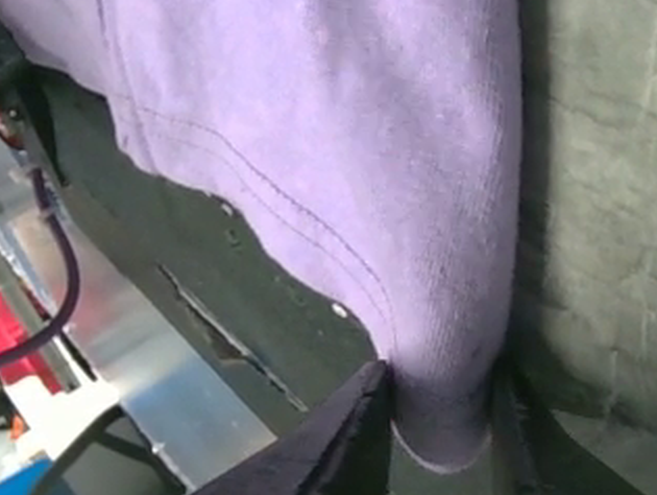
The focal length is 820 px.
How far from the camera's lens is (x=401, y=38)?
10.6cm

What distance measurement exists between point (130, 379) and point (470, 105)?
21.94 inches

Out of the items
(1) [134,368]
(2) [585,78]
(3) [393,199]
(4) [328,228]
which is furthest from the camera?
(1) [134,368]

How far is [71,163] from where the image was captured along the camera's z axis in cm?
37.3

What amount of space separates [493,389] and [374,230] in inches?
1.38

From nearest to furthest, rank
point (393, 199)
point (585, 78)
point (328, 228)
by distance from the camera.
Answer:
point (585, 78)
point (393, 199)
point (328, 228)

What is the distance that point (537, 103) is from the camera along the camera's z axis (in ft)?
0.33

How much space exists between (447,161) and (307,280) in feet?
0.25

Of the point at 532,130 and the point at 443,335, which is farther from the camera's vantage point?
the point at 443,335

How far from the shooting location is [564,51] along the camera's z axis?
93 mm

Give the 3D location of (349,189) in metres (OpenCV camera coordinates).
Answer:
(0.004, -0.010, 0.137)

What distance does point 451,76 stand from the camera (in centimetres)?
10.1

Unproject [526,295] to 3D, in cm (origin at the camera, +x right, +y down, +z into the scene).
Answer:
(3.1, 0.8, 12.7)

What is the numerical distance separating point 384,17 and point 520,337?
5.9 cm

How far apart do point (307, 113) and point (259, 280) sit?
0.10 metres

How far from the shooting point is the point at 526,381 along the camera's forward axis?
130 mm

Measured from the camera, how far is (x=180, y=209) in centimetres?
27.0

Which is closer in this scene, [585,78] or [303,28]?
[585,78]

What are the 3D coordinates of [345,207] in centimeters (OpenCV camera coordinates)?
(0.3, -0.7, 14.8)

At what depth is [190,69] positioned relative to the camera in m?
0.18

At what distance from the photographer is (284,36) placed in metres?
0.14

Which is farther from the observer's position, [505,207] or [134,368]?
[134,368]
